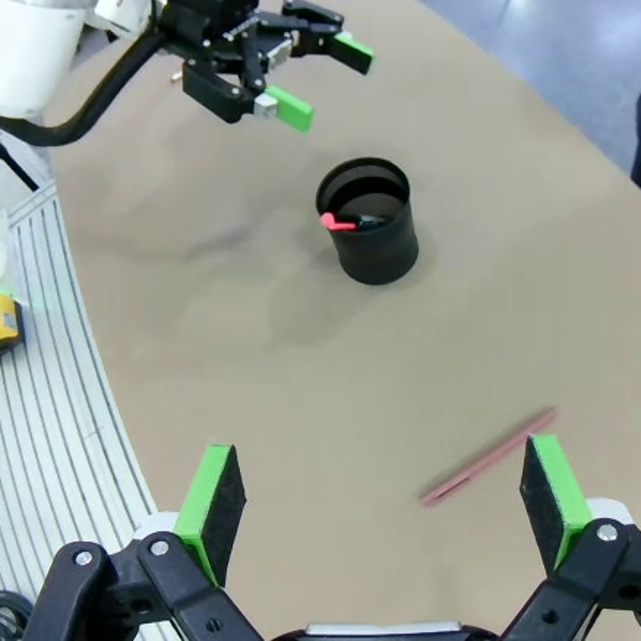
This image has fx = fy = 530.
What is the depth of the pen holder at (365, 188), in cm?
51.3
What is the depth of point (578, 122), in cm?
176.7
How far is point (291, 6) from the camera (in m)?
0.402
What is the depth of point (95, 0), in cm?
32.7
